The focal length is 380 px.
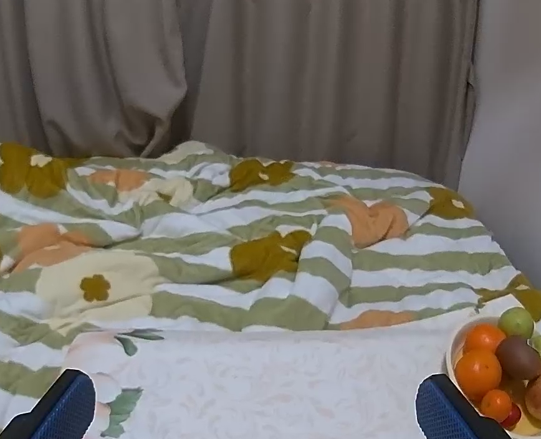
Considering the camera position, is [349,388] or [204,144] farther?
[204,144]

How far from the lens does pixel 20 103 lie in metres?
1.218

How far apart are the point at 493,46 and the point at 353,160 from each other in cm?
76.3

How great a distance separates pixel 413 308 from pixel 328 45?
3.306ft

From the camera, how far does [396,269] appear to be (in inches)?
35.61

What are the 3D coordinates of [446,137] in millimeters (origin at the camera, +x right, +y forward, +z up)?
(727, 1456, 356)

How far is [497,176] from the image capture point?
1209 millimetres

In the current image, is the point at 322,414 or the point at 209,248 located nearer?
the point at 322,414

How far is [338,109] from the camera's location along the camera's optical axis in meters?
1.456

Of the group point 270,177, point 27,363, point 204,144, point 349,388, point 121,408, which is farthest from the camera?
point 204,144

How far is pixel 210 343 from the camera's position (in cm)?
44.1

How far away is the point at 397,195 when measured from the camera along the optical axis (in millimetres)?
1193

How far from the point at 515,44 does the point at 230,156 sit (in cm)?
111.5

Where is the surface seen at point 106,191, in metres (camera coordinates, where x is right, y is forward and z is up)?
(-0.469, 1.032, 0.089)

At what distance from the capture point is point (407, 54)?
1.367 m

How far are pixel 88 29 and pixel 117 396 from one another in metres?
1.247

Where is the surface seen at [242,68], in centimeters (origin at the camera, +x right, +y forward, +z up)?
(-10.1, 138.0, 57.6)

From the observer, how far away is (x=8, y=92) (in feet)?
3.936

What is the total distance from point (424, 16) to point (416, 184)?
68.2 cm

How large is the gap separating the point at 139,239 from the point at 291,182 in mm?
524

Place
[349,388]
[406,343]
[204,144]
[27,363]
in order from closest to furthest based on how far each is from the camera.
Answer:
1. [349,388]
2. [406,343]
3. [27,363]
4. [204,144]

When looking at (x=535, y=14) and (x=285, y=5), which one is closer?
(x=535, y=14)

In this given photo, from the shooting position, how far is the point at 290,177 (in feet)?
4.160
